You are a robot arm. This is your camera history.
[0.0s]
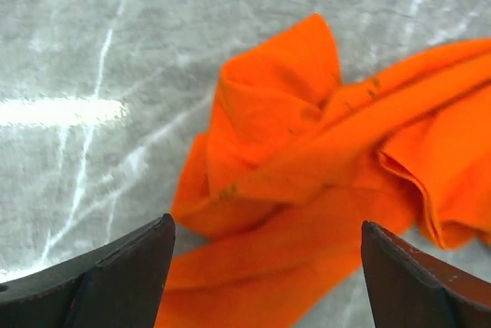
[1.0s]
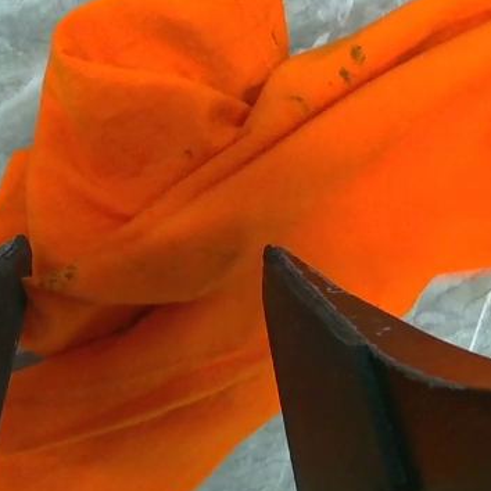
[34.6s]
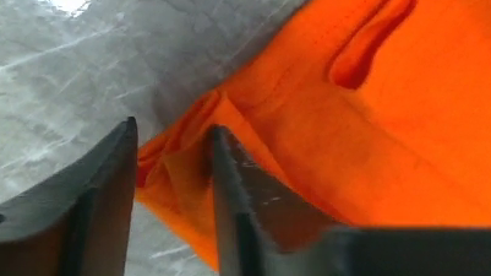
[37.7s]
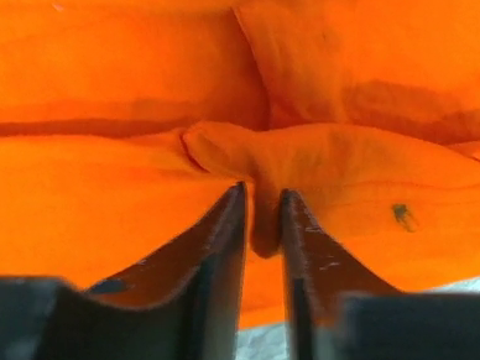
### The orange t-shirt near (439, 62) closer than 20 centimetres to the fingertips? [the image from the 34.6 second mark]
yes

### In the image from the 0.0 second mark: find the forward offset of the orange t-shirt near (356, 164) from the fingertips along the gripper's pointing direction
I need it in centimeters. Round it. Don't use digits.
eight centimetres

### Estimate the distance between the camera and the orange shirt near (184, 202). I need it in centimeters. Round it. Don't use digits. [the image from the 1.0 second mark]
sixteen centimetres

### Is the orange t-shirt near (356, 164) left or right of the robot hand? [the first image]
right

